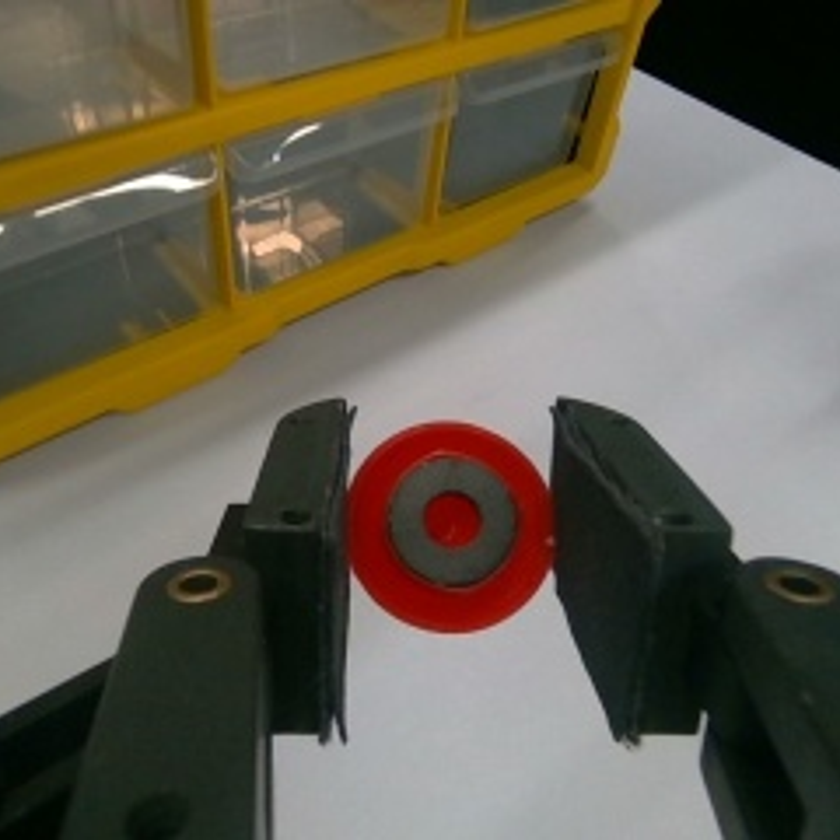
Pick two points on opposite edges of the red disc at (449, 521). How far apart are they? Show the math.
Physical span ~ 2.4 cm
Edges: (449, 425), (449, 631)
Apparent span = 631 - 425 = 206 px
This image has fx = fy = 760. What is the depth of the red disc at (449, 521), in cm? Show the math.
Depth = focal length * physical span / apparent span = 760 * 2.4 / 206 = 8.9 cm
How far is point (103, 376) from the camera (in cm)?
31.4
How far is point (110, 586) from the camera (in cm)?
27.8
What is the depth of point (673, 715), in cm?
7.7
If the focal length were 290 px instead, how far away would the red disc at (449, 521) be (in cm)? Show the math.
Depth = focal length * physical span / apparent span = 290 * 2.4 / 206 = 3.4 cm
